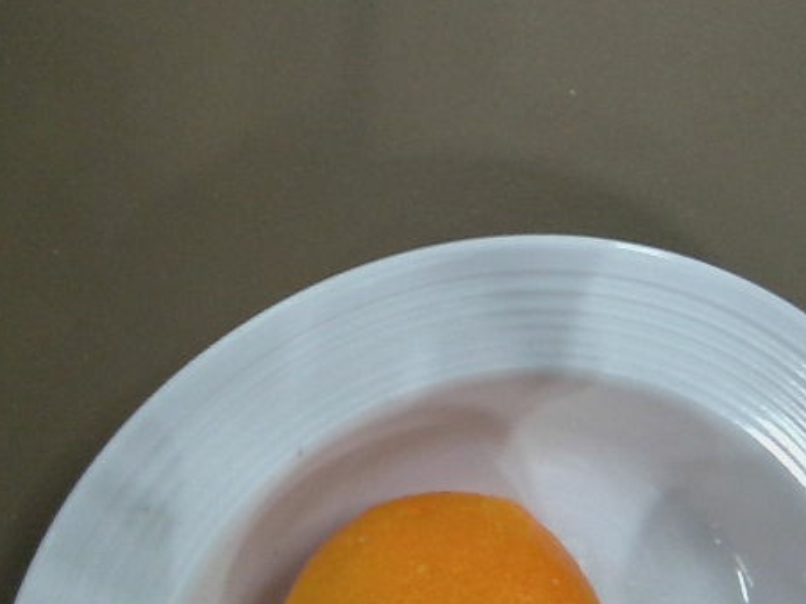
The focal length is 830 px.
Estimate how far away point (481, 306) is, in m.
0.176
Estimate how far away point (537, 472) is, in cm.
20.3
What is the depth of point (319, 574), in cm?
17.3
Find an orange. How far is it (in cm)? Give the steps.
Pixel: (442, 576)
Edges: (297, 578), (585, 578)
Size in pixels = 585 - 297 = 288 px
True size ~ 6.2 cm
Depth = focal length * true size / size in pixels = 830 * 6.2 / 288 = 17.9 cm
